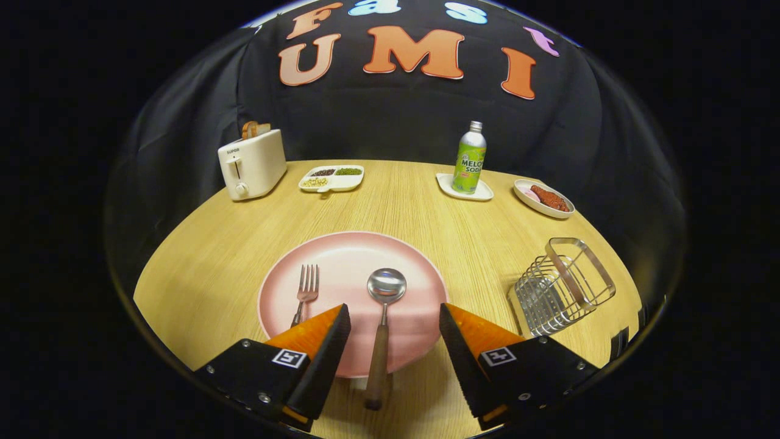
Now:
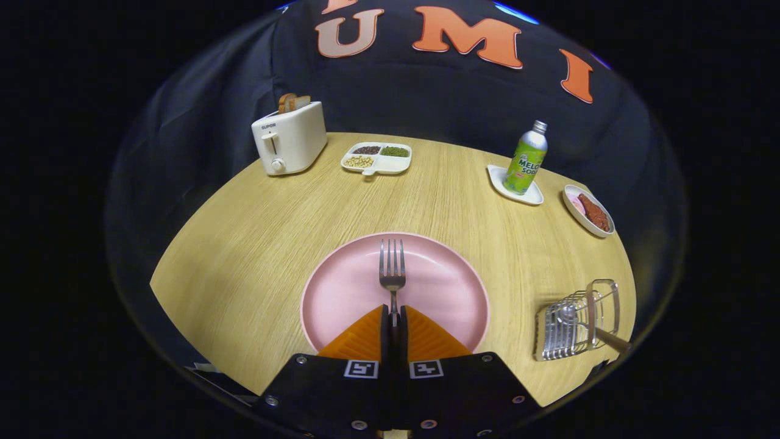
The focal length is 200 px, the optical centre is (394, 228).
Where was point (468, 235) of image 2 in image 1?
[419, 232]
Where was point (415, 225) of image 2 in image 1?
[368, 229]
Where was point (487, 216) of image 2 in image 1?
[437, 215]
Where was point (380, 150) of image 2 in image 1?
[335, 171]
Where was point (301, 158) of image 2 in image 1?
[263, 182]
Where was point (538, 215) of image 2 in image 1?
[490, 208]
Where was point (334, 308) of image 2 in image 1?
[292, 303]
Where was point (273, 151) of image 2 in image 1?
[237, 175]
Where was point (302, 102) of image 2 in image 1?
[263, 129]
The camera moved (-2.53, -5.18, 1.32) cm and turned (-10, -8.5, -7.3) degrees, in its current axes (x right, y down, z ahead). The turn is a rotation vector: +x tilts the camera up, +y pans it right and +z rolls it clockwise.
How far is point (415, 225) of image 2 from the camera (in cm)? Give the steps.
Match in image 1: (368, 229)
Lens distortion: small
Corrected for the turn = (368, 229) rotated by (10, 8.5, 7.3) degrees = (400, 192)
Disparity in y = 192 - 225 = -33 px
Pixels from centre = 192 - 228 = -36 px
Depth = (focal length * move down - pixels from centre * move ahead) / disparity = (200 * (-5.18) - (-36) * 1.32) / (-33) = (-1036 - (-47.52)) / (-33) = -988.48 / (-33) = 30.0 cm
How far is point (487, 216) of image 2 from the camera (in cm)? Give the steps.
Match in image 1: (437, 215)
Lens distortion: too large to triangulate
Estimated depth ~ 32.8 cm
